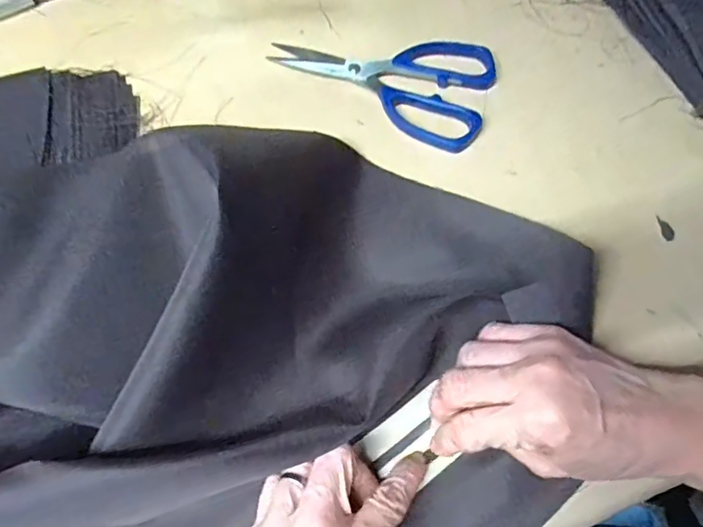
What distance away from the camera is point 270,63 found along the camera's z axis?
1.358ft

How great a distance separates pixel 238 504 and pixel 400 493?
0.313 feet

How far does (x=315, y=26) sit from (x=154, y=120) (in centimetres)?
15.2

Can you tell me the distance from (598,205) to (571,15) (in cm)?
17.4

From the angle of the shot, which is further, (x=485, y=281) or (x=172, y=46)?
(x=172, y=46)

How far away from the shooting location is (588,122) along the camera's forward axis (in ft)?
1.289

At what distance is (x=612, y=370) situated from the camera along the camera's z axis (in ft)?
0.885

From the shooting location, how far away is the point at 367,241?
0.351 meters

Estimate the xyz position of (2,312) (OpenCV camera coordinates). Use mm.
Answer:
(-166, 23, 244)

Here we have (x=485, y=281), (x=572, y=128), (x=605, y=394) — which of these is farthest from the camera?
(x=572, y=128)

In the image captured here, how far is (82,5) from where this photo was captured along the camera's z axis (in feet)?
1.468

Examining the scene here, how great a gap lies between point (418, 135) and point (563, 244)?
0.439ft

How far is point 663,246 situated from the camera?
34.8cm

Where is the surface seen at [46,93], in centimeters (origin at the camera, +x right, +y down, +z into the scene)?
(-23.3, -13.0, 39.1)

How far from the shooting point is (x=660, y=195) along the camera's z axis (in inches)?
14.42

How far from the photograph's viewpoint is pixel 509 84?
40.3cm

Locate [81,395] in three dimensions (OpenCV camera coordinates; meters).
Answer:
(-0.127, 0.062, 0.242)

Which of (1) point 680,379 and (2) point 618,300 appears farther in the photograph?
(2) point 618,300

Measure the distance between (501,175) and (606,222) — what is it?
0.260 feet

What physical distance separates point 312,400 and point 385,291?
0.094 metres

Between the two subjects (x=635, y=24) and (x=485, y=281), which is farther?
(x=635, y=24)

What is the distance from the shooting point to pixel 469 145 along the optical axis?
384 millimetres

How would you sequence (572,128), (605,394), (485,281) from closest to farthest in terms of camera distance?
(605,394)
(485,281)
(572,128)
